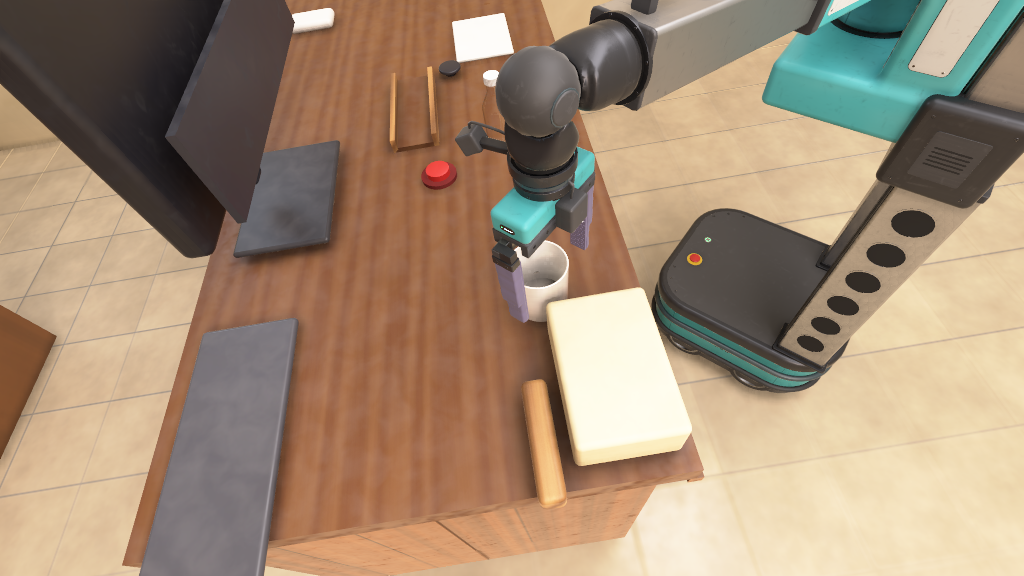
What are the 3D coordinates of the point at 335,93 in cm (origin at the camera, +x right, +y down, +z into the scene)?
(-48.1, -53.0, 133.1)

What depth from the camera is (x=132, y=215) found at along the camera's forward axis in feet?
7.95

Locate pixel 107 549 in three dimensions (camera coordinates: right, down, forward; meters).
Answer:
(-1.275, 0.824, 1.541)

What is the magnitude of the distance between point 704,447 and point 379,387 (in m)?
1.14

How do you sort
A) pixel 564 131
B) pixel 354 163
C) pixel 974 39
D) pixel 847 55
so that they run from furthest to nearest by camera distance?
pixel 354 163 → pixel 847 55 → pixel 974 39 → pixel 564 131

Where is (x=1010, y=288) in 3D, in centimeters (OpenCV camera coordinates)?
(175.8, 0.2, 172.3)

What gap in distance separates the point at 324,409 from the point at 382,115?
30.75 inches

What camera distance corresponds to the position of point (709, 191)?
2123mm

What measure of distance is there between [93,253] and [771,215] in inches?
120.33

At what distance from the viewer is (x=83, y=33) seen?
552mm

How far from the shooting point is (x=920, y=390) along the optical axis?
1558mm

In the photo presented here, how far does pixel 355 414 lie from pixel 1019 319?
2.16m

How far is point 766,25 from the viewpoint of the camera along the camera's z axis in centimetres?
55.3

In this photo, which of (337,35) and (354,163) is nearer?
(354,163)

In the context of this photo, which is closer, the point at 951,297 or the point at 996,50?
the point at 996,50

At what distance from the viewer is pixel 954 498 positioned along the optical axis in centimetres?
138.2

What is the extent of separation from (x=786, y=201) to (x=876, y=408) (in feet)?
2.95

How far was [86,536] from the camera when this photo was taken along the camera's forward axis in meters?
1.57

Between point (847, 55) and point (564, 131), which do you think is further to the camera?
point (847, 55)

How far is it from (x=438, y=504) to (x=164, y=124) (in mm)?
650

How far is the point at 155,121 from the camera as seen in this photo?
2.120ft

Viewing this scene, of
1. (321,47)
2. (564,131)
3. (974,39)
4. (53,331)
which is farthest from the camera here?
(53,331)

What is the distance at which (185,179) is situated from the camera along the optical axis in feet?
2.26
